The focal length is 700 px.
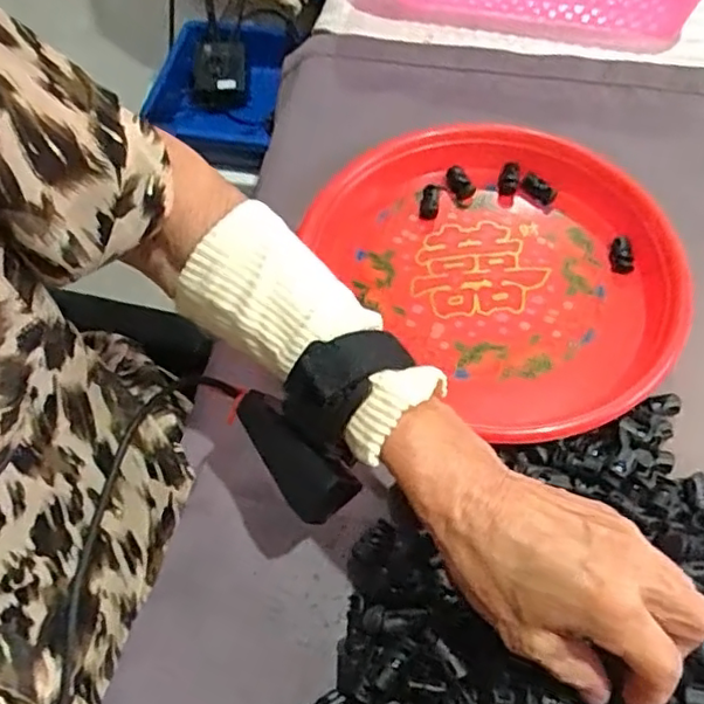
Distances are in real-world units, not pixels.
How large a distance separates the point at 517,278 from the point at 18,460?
334 millimetres

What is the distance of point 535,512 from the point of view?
0.29 m

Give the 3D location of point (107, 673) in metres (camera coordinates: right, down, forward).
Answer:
(-0.127, 0.166, 0.363)

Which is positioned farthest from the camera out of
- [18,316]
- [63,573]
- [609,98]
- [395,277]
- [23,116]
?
[609,98]

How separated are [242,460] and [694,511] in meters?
0.26

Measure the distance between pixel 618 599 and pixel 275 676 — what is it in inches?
7.46

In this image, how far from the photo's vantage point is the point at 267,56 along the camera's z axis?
109.1 centimetres

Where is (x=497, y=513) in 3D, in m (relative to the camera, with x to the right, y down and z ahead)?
(0.060, 0.067, 0.290)

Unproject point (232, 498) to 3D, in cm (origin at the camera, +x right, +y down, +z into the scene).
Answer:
(-7.0, 8.6, 41.0)

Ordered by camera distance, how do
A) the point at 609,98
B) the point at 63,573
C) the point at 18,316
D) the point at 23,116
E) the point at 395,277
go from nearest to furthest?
the point at 23,116, the point at 18,316, the point at 63,573, the point at 395,277, the point at 609,98

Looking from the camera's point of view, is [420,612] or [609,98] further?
[609,98]

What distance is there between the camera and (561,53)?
24.66 inches

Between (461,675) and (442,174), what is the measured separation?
1.171ft

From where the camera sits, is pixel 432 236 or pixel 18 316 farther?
pixel 432 236

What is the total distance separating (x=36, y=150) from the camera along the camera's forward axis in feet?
0.90

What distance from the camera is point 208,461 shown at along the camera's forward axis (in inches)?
17.05

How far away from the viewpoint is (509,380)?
1.538 ft

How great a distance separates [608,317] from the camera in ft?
1.59

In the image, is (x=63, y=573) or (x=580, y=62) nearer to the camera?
(x=63, y=573)

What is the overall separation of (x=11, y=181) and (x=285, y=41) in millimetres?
901

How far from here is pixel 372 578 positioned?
38.6cm

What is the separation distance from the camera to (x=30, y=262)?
0.30m

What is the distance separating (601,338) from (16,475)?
36.6 cm
